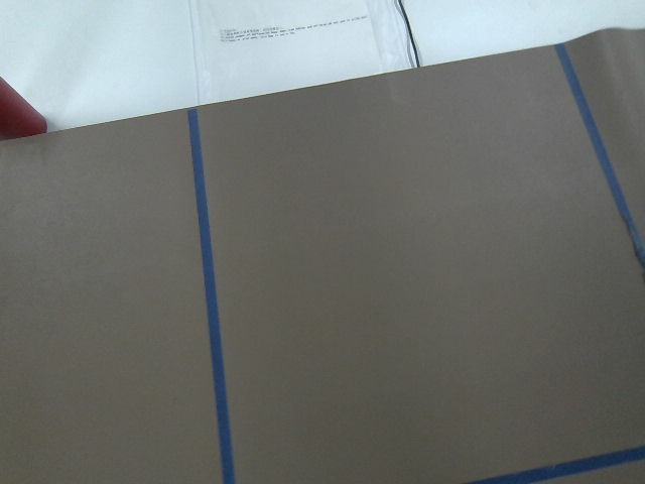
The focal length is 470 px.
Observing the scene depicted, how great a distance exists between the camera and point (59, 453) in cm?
39.9

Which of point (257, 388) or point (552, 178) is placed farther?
point (552, 178)

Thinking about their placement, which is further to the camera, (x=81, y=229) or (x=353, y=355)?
(x=81, y=229)

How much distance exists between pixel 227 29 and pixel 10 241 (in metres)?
0.369

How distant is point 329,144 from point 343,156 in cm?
2.0

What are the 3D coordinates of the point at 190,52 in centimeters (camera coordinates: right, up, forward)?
(-17.1, 24.9, 60.8)

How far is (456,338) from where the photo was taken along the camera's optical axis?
42.0cm

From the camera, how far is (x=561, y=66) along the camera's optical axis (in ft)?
1.635

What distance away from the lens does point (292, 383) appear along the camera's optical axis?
0.412m

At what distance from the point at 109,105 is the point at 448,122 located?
0.414 metres

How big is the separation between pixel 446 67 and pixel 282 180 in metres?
0.217

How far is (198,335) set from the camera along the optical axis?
0.425 m

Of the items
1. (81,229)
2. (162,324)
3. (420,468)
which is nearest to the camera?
(420,468)

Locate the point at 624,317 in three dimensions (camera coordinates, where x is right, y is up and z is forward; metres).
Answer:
(0.273, -0.066, 0.423)

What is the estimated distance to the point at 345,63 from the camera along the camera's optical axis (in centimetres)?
59.3

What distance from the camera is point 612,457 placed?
38.9 centimetres

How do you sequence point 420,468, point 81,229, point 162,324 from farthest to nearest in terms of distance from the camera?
point 81,229
point 162,324
point 420,468

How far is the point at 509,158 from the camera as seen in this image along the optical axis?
46.9cm

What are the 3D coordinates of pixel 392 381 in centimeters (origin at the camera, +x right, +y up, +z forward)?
(6.1, -12.0, 41.1)

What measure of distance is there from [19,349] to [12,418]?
6.0 centimetres

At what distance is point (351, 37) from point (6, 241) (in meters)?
0.459

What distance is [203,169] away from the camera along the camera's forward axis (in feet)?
1.551

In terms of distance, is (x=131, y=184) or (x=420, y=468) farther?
(x=131, y=184)
